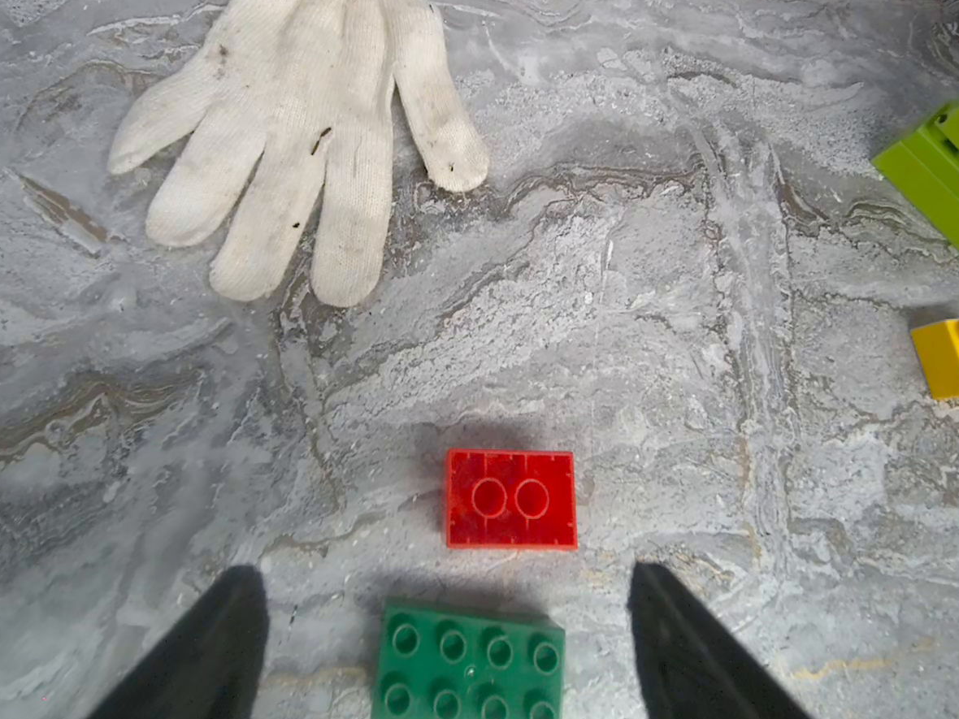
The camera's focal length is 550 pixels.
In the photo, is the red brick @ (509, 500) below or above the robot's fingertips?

The red brick @ (509, 500) appears above the robot's fingertips in the photo.

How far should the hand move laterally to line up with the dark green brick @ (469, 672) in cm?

Relative to the jaws, the side-to-side position of the dark green brick @ (469, 672) is 0.6 centimetres right.

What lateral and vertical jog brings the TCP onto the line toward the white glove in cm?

The sideways and vertical offset from the gripper's axis to the white glove is 6.7 centimetres left and 4.8 centimetres up.

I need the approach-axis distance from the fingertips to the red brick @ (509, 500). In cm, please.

The along-axis distance from the fingertips to the red brick @ (509, 500) works out to 8.4 centimetres.

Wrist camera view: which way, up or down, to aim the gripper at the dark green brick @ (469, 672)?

The gripper, to aim squarely at the dark green brick @ (469, 672), must move in the image down.

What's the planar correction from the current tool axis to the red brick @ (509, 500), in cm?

To line the gripper up with the red brick @ (509, 500) in its own frame, it should move 2.2 centimetres right and 6.7 centimetres down.

